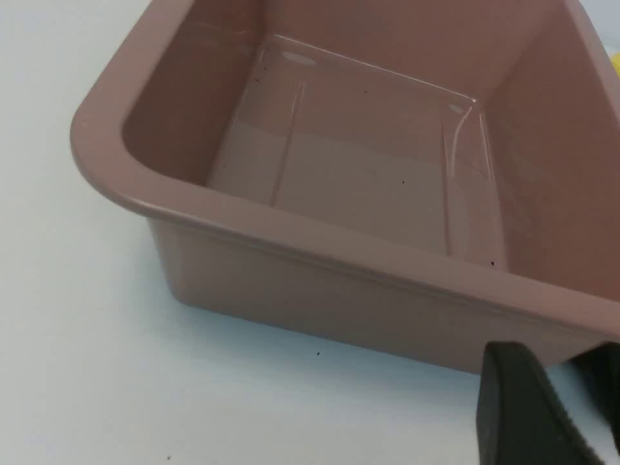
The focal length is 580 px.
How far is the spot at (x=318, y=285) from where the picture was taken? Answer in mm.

199 mm.

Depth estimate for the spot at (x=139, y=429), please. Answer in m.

0.207 m.

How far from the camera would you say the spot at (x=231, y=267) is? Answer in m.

0.198 m.

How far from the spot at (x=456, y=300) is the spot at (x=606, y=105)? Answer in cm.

16.8 cm.

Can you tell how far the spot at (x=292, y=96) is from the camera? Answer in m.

0.364 m.

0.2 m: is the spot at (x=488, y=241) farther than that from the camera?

Yes.

